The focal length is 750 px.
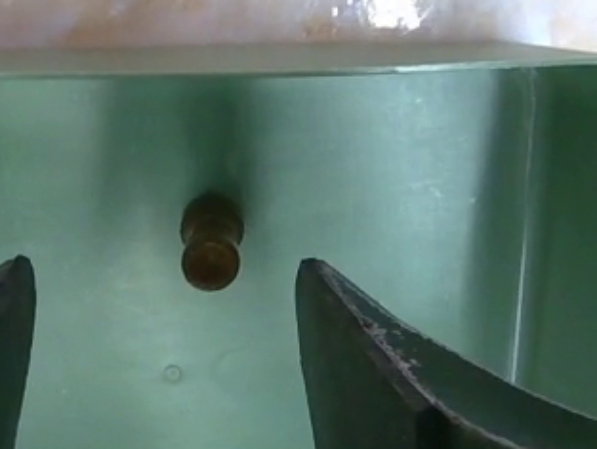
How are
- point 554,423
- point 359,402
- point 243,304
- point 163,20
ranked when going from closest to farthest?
point 554,423
point 359,402
point 163,20
point 243,304

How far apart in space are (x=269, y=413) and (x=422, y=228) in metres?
0.067

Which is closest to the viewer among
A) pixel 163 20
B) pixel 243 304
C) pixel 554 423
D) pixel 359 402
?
pixel 554 423

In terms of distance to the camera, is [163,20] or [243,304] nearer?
[163,20]

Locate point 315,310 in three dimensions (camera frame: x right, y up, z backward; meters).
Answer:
(0.003, -0.015, -0.131)

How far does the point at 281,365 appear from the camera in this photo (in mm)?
212

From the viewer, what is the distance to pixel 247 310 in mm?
206

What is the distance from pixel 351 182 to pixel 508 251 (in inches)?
1.80

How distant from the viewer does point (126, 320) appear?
0.204 metres

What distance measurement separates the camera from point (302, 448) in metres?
0.221

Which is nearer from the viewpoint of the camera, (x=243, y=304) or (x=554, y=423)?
(x=554, y=423)

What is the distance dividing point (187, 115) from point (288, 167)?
29mm

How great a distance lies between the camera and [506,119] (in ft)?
0.647

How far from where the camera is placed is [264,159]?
0.637 feet

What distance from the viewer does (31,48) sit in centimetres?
17.7

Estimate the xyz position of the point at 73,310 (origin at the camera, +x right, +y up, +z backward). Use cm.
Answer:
(-6.2, -2.4, -20.2)

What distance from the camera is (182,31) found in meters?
0.183

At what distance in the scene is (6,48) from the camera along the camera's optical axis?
177mm

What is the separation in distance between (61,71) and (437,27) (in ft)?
0.331

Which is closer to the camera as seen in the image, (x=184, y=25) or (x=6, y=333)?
(x=6, y=333)

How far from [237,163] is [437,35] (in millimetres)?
59

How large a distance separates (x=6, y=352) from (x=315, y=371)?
5.2 centimetres

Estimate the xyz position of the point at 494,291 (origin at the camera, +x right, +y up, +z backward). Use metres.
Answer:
(0.052, -0.017, -0.211)
